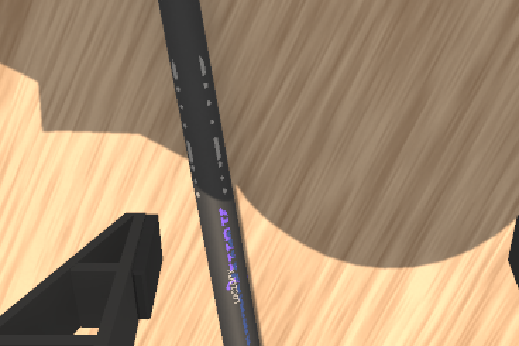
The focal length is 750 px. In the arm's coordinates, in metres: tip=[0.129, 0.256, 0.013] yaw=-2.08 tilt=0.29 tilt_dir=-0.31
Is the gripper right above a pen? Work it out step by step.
Pen: pixel (208, 158)
Where the gripper would land: (334, 155)
Gap right in the picture ~ -0.031 m
Gap up in the picture ~ 0.001 m
Picture right, in the arm's axes = (cos(yaw), sin(yaw)) = (cos(-2.08), sin(-2.08)) = (-0.487, -0.873)
Picture up, in the arm's axes = (-sin(yaw), cos(yaw)) = (0.873, -0.487)
Move = gap right * picture right + gap up * picture up = -0.031 * (-0.487, -0.873) + 0.001 * (0.873, -0.487) = (0.016, 0.027) m
New position = tip + move = (0.129, 0.256) + (0.016, 0.027) = (0.145, 0.283) m
Distance to move = sqrt(0.016**2 + 0.027**2) = 0.031 m
Lined up (within 0.02 m)? 0.031 >= 0.02, so no
